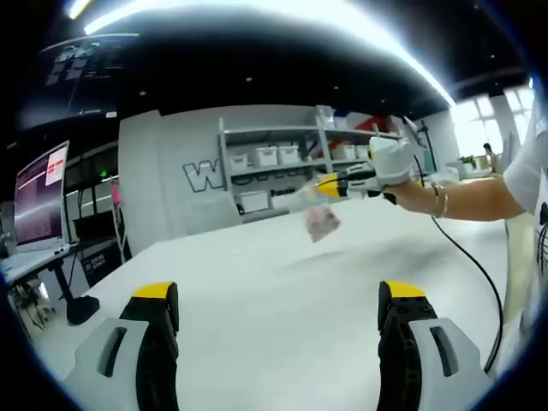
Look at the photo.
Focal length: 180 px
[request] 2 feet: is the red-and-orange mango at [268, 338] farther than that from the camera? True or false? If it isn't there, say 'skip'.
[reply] skip
